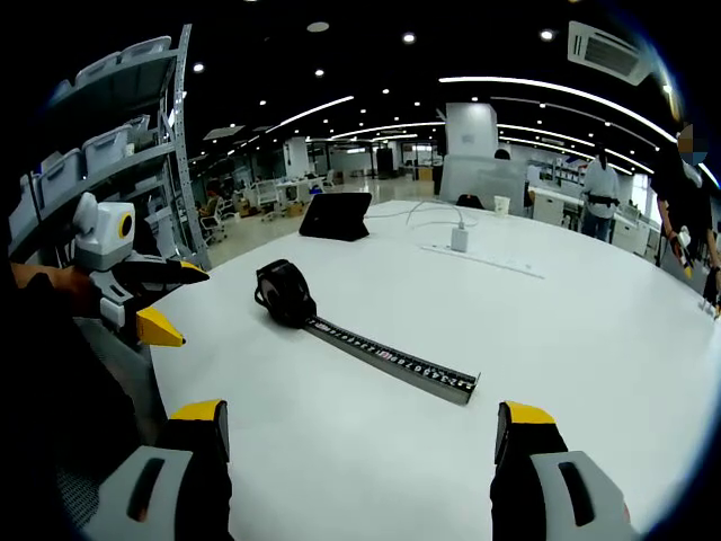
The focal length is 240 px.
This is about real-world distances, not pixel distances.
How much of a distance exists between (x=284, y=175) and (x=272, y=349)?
5.975 meters

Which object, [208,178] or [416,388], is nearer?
[416,388]

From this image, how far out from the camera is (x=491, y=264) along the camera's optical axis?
1.468 feet

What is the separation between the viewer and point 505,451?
64 mm

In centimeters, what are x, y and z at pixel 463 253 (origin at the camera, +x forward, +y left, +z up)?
(50.3, -22.6, 7.4)

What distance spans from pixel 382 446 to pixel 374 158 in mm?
5664

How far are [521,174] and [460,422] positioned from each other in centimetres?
117.4

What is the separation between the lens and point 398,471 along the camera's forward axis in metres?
0.147

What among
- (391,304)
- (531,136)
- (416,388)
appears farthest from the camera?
(531,136)

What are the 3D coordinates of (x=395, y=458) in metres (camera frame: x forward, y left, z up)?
(0.159, -0.027, -0.142)

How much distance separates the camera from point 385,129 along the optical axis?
15.788 feet

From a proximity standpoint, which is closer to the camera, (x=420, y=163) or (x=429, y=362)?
(x=429, y=362)

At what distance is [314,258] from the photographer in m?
0.541

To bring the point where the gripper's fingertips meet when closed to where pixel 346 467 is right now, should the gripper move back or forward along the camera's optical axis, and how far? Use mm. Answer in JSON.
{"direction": "forward", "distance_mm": 29}

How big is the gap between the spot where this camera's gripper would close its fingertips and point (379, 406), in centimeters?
9.9

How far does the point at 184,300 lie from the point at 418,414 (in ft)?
1.745

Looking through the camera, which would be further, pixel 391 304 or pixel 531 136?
pixel 531 136

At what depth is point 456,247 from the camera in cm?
51.7

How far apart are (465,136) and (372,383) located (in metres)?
5.339

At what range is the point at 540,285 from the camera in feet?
1.188

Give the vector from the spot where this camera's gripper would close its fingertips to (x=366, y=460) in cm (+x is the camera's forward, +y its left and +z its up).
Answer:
(3.4, 0.1, -8.2)

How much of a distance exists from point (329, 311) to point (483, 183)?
109.3 cm

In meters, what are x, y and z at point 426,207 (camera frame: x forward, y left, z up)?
(0.925, -0.260, 0.322)

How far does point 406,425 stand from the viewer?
0.186 metres

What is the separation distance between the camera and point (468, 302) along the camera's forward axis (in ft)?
1.118

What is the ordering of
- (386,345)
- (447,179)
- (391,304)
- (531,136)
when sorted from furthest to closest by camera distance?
(531,136)
(447,179)
(391,304)
(386,345)

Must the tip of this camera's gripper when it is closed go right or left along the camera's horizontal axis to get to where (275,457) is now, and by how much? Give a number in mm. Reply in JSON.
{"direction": "left", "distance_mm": 82}
